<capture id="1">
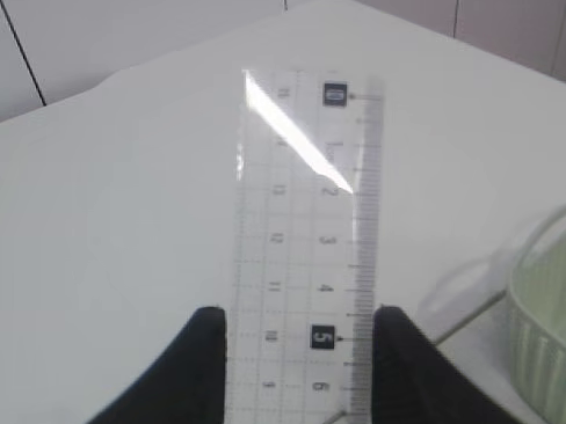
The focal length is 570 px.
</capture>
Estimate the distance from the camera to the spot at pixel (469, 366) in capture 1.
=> 40.6 centimetres.
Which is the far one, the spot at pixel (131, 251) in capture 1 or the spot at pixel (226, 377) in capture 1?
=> The spot at pixel (131, 251) in capture 1.
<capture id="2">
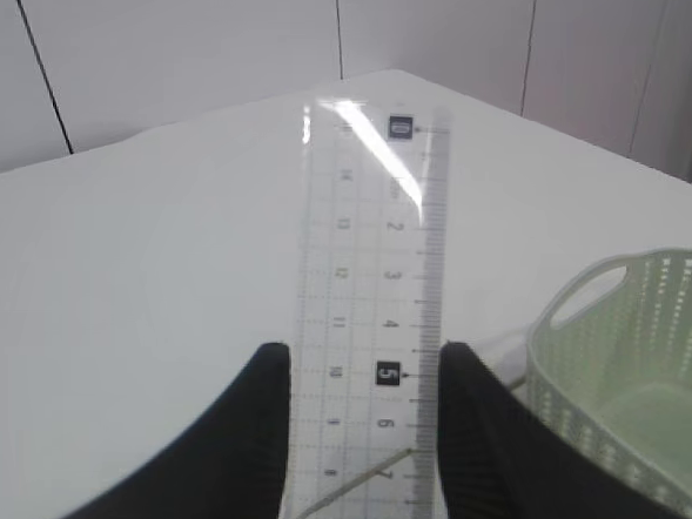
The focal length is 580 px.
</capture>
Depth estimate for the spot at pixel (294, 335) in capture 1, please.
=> 11.9 centimetres.
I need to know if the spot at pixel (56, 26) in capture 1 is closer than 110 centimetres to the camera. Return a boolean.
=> True
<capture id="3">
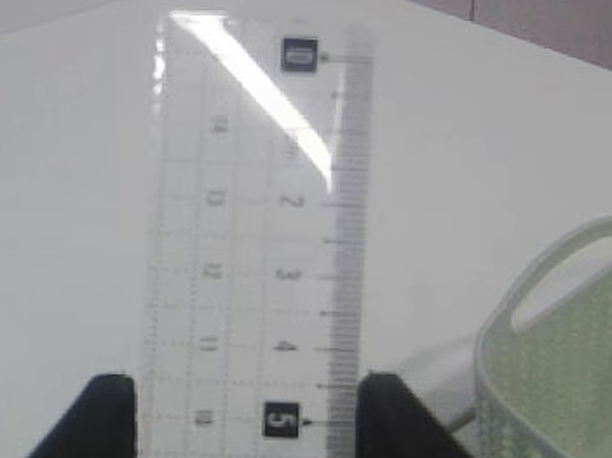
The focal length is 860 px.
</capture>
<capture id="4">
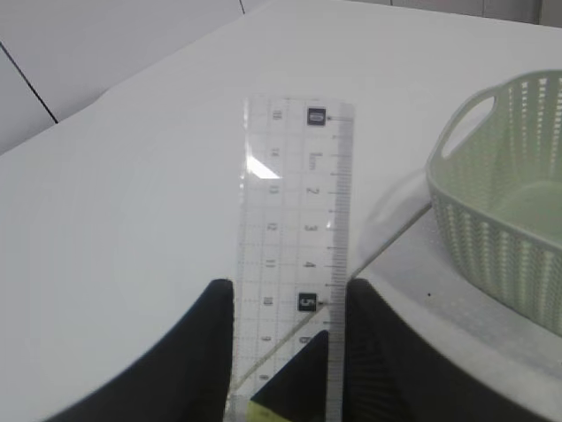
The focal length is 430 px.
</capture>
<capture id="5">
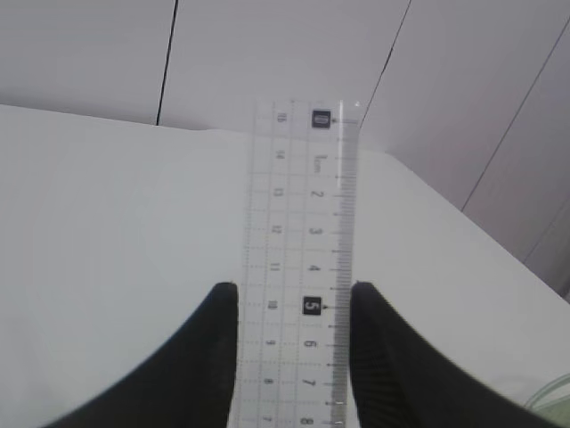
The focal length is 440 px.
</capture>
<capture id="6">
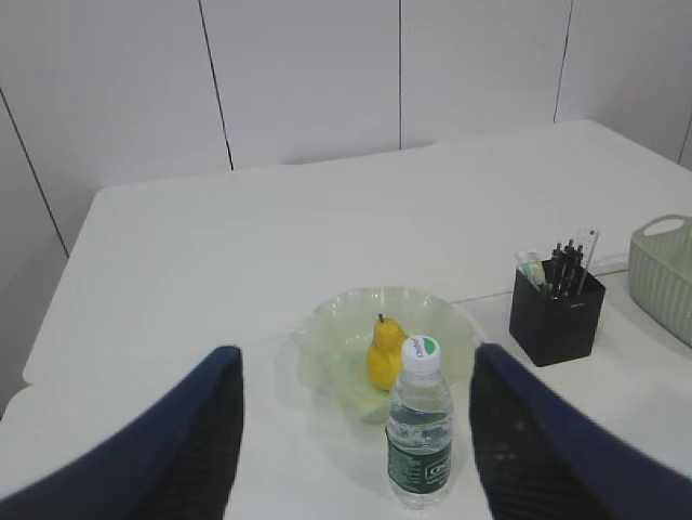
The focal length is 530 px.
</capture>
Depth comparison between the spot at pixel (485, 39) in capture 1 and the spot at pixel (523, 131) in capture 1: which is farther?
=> The spot at pixel (485, 39) in capture 1.
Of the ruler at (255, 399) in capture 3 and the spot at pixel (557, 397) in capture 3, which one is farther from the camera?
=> The spot at pixel (557, 397) in capture 3.
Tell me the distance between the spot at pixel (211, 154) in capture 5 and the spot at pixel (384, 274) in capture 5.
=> 32.3 centimetres.
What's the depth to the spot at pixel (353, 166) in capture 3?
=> 11.8 centimetres.
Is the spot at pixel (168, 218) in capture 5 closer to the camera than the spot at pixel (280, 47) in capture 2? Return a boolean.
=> True
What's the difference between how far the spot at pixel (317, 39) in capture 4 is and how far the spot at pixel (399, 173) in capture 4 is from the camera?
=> 25.9 centimetres.
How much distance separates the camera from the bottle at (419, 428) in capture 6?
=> 45.4 centimetres.
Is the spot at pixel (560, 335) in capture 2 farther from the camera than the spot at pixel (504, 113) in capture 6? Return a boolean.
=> False
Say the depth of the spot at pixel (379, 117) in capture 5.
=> 90.2 centimetres.
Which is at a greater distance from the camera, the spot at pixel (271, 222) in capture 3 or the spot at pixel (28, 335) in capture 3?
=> The spot at pixel (28, 335) in capture 3.
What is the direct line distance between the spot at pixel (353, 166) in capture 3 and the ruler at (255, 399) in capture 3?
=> 3.5 centimetres.
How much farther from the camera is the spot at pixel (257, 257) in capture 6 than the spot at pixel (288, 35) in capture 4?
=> 19.6 centimetres.
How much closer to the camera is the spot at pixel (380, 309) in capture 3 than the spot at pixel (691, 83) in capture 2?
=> 94.5 centimetres.
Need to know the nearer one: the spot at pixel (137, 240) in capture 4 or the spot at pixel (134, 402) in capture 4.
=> The spot at pixel (134, 402) in capture 4.
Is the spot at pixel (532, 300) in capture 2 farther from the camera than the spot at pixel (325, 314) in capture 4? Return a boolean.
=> True
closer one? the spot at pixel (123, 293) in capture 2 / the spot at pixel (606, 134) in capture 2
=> The spot at pixel (123, 293) in capture 2.
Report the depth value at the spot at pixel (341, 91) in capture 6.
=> 118.3 centimetres.
